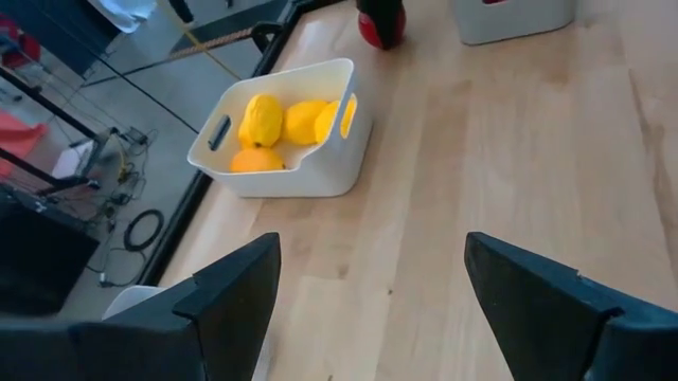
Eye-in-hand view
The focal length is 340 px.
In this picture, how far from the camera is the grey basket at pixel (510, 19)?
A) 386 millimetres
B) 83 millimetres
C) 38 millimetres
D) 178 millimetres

A

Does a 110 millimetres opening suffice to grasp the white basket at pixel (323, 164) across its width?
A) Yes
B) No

B

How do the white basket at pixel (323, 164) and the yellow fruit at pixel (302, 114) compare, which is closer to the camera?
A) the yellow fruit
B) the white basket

B

